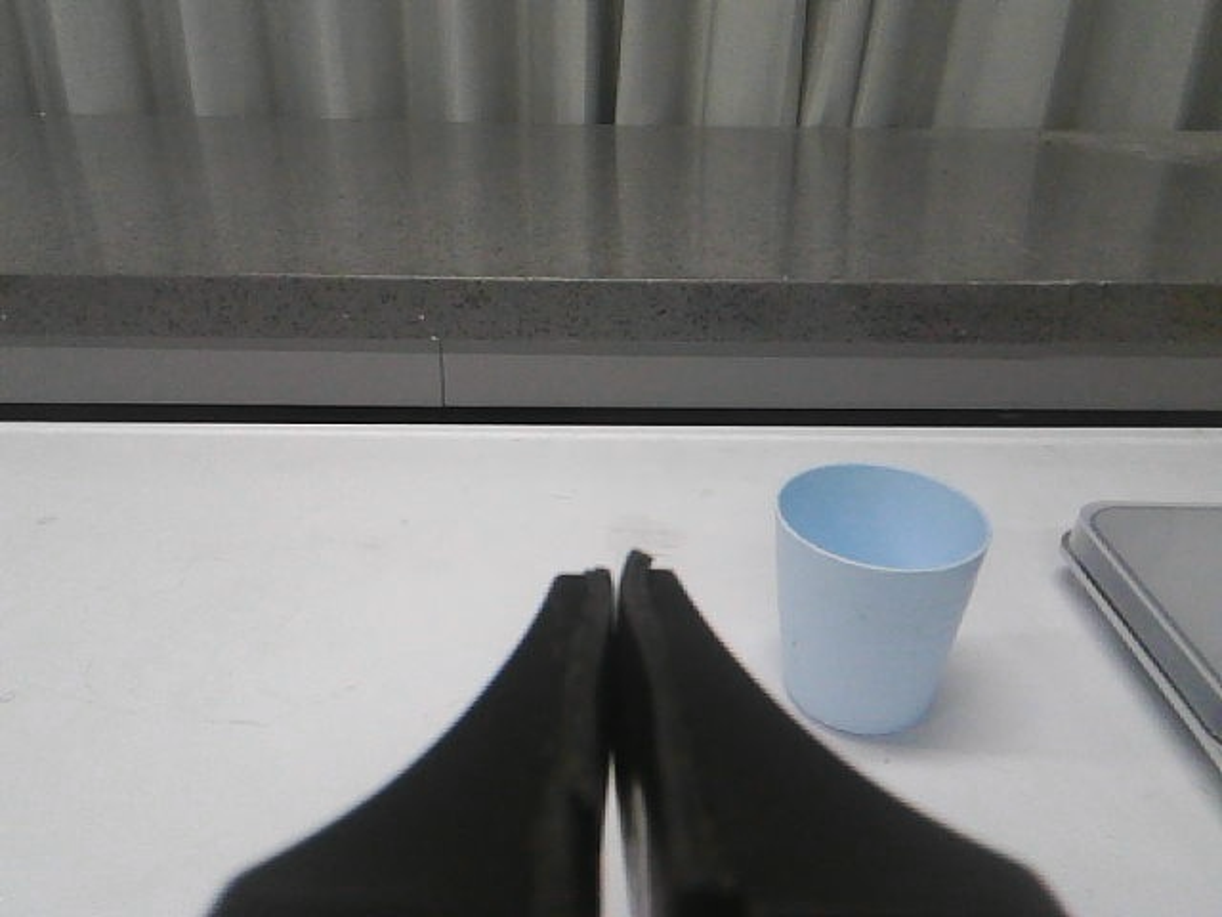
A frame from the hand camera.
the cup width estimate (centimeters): 6.7
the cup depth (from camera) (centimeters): 31.7
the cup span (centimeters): 10.2
